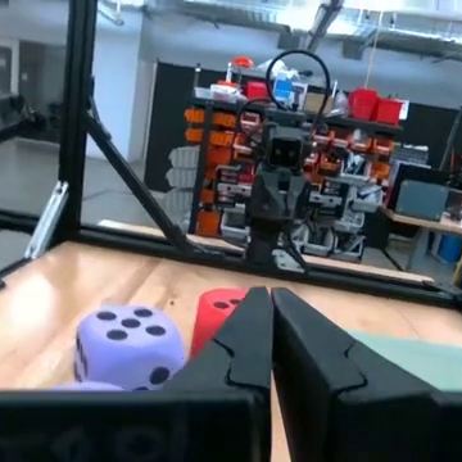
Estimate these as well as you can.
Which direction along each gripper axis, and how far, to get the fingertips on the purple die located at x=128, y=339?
3.5 in left, then 5.4 in down, then 7.2 in forward.
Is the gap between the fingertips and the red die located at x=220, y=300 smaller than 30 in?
Yes.
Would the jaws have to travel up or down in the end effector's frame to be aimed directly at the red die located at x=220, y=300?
Down.
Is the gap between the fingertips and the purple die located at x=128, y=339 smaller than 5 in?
No.
